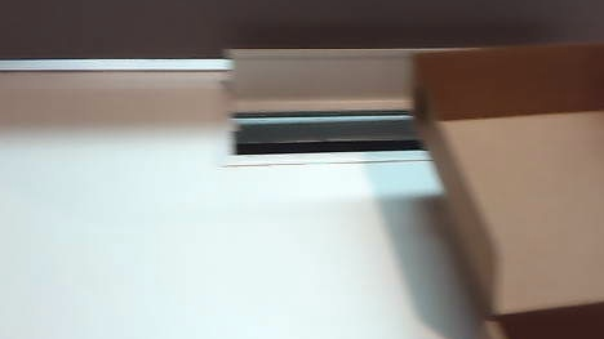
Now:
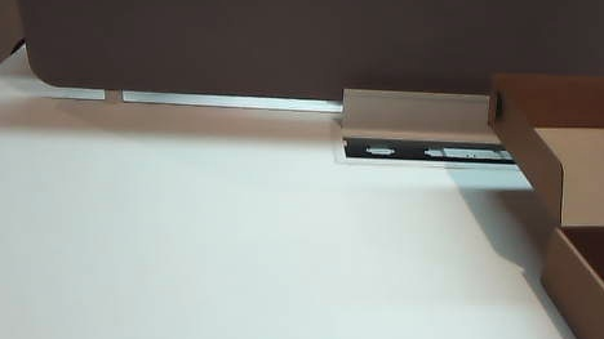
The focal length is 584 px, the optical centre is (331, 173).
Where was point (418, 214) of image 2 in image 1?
[320, 253]
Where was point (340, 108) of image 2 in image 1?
[228, 66]
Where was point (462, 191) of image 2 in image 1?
[381, 204]
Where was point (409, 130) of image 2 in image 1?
[318, 98]
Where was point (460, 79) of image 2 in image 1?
[387, 26]
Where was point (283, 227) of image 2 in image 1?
[130, 297]
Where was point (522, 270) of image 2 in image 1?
out of view
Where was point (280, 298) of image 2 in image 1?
out of view
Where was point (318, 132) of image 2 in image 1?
[201, 109]
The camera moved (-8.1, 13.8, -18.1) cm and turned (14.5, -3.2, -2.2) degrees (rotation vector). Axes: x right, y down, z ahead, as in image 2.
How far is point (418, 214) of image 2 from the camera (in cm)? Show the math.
Same point in image 1: (320, 253)
Lens distortion: small
With the camera's turn undone = (320, 253) rotated by (-14.5, 3.2, 2.2) degrees = (347, 413)
Disparity in y = 413 - 214 = 199 px
Pixels from centre = 413 - 173 = 240 px
Depth = (focal length × move down - pixels from centre × move ahead) / disparity = (584 × 13.8 - 240 × (-18.1)) / 199 = (8059.2 - (-4344)) / 199 = 12403.2 / 199 = 62.3 cm
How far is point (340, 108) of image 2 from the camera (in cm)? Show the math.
Same point in image 1: (228, 66)
Lens distortion: small
With the camera's turn undone = (228, 66) rotated by (-14.5, 3.2, 2.2) degrees = (264, 212)
Disparity in y = 212 - 108 = 104 px
Pixels from centre = 212 - 173 = 39 px
Depth = (focal length × move down - pixels from centre × move ahead) / disparity = (584 × 13.8 - 39 × (-18.1)) / 104 = (8059.2 - (-705.9)) / 104 = 8765.1 / 104 = 84.3 cm
